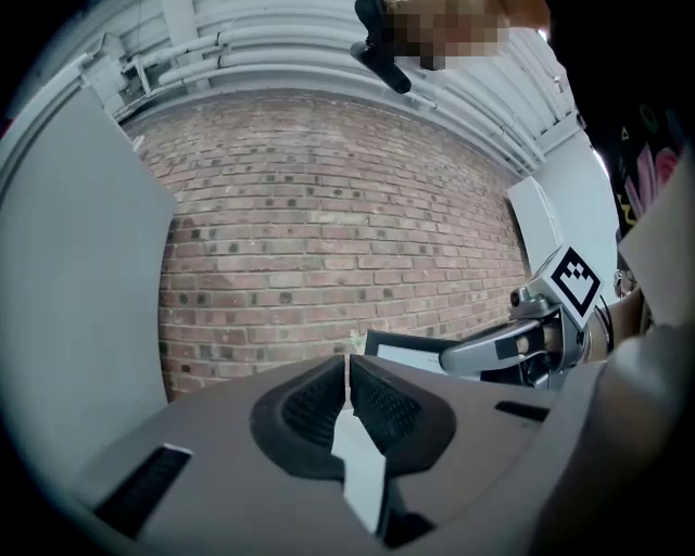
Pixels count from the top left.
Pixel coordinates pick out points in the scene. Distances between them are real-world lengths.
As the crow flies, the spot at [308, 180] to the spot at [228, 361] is 29 inches.
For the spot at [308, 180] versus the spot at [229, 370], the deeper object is the spot at [308, 180].
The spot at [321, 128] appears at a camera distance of 28 inches.
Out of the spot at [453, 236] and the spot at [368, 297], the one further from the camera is the spot at [453, 236].
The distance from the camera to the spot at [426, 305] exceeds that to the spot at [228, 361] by 9 inches.
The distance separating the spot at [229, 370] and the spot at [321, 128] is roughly 46 inches.
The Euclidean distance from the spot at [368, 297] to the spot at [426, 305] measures 11 inches.
